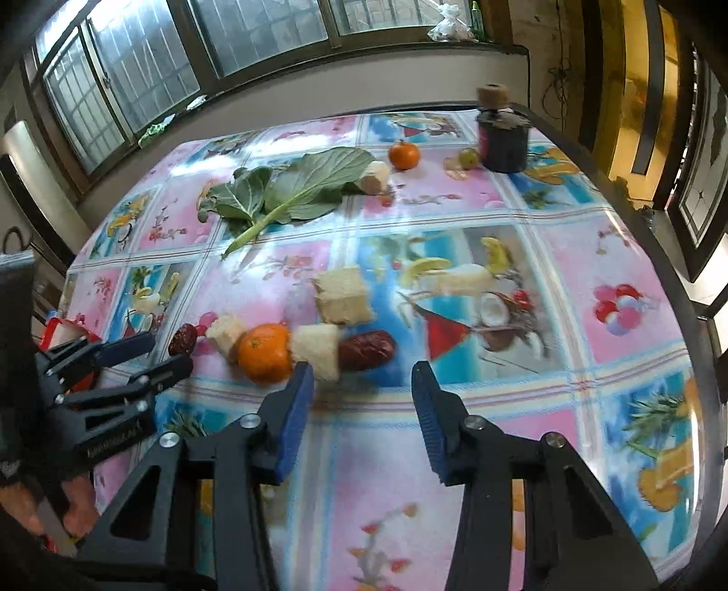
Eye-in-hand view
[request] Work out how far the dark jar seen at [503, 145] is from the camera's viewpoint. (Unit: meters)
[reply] Roughly 0.212m.
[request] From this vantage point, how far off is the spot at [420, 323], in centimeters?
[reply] About 15.9cm.
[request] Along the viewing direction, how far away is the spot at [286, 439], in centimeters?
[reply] Around 7.1cm.
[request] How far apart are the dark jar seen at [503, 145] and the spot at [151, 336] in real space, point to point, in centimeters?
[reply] Roughly 35.0cm.
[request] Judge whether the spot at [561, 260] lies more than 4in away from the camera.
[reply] yes
